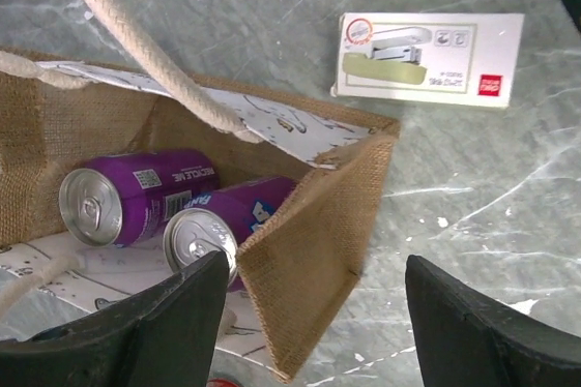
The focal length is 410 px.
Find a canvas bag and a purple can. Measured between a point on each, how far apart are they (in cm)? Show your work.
Canvas bag: pixel (53, 122), depth ≈ 24.8 cm
Purple can: pixel (117, 200), depth ≈ 25.8 cm
Difference across the image ≈ 5.9 cm
Depth difference = 25.8 − 24.8 = 1.0 cm
Distance = √(difference across the image² + depth difference²) = √(5.9² + 1.0²) = 6.0 cm
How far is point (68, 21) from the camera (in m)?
0.380
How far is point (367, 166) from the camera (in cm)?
29.4
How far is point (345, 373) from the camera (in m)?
0.364
